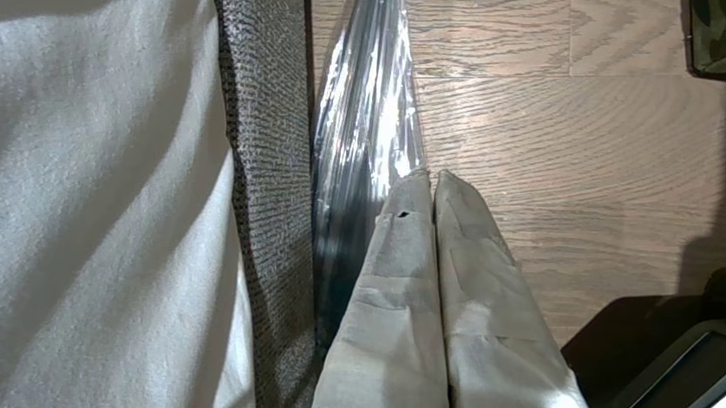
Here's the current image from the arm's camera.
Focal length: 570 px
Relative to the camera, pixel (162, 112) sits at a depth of 19.9 cm.
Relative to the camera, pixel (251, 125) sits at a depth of 30.8 cm.
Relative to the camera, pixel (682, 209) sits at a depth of 59.3 cm.
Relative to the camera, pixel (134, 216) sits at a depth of 18.4 cm.
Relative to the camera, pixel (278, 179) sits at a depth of 36.2 cm.
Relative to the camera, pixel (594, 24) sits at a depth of 57.4 cm.
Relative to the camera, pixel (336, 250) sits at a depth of 55.8 cm.
